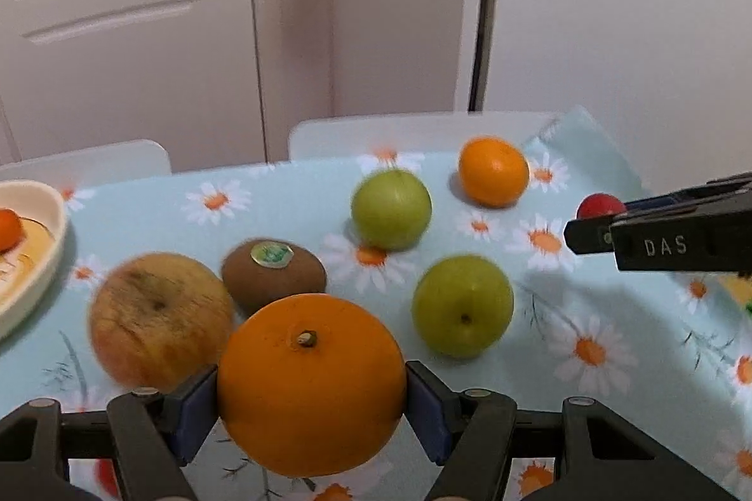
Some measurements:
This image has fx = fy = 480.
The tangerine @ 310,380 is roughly 2.1 inches across.
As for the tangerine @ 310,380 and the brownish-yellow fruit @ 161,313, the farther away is the brownish-yellow fruit.
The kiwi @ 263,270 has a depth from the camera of 9.9 inches.
